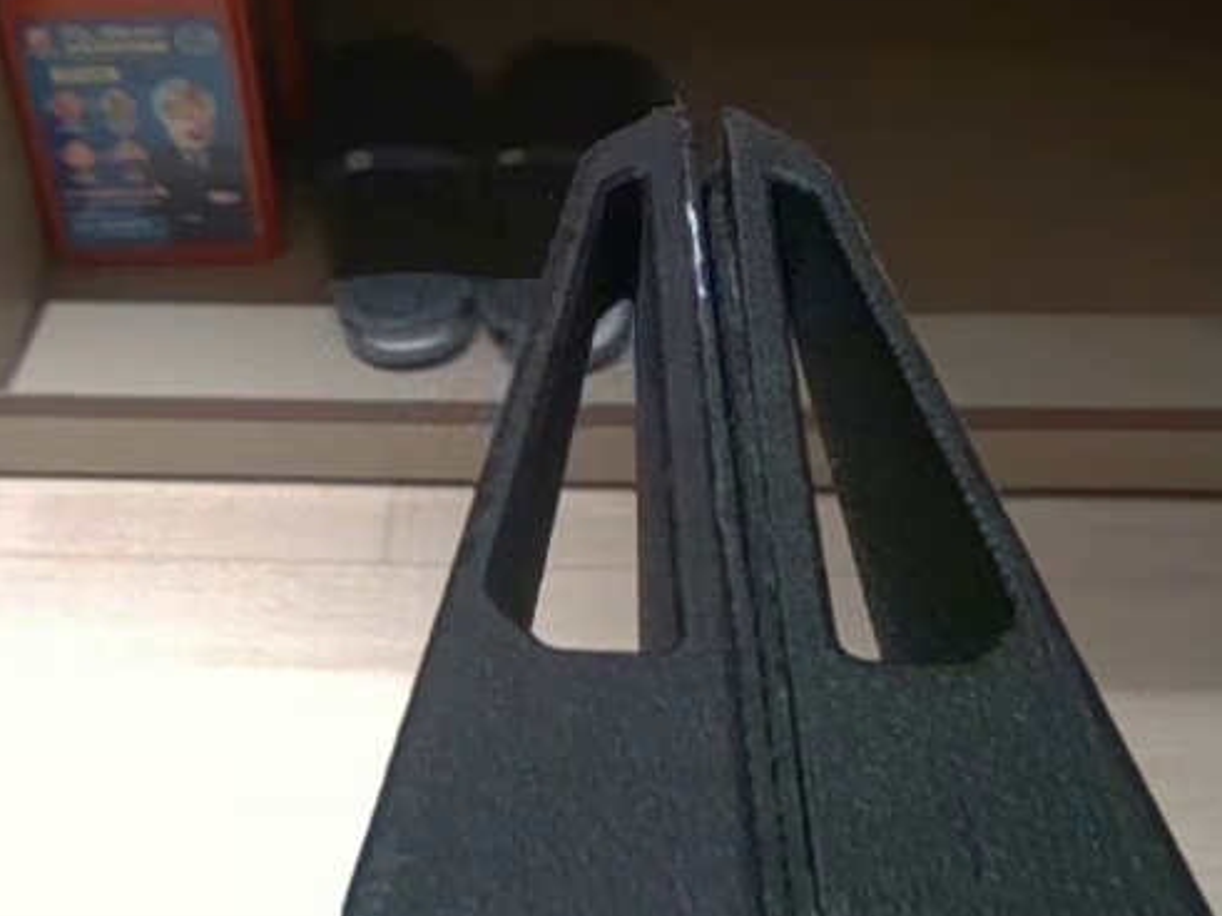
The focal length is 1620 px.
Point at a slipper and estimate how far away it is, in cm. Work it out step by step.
Location: (391, 103)
Edge pixels: (324, 209), (488, 197)
Size in pixels = √((488 − 324)² + (209 − 197)²) = 164 px
Physical size ≈ 9.8 cm
Distance = focal length × physical size / size in pixels = 1620 × 9.8 / 164 = 96.8 cm
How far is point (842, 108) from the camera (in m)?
1.07
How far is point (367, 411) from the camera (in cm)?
90.8
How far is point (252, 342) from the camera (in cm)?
93.3
